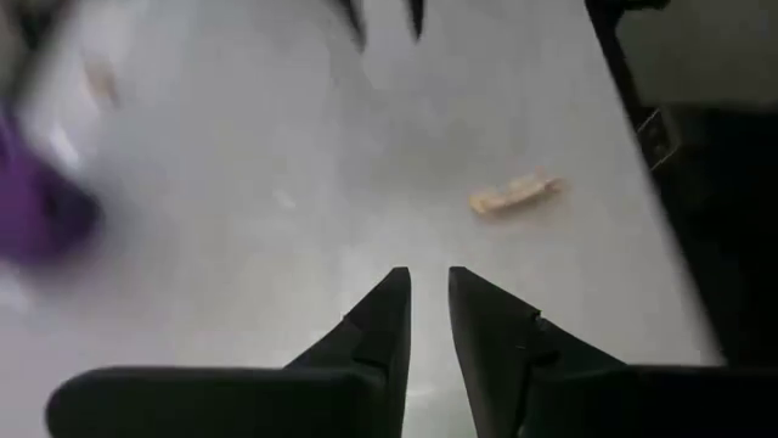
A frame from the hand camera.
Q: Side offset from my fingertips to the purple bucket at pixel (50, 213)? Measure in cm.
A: left by 33.2
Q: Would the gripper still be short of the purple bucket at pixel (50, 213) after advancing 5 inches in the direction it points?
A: yes
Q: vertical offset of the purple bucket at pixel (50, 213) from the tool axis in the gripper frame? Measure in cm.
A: down by 6.1
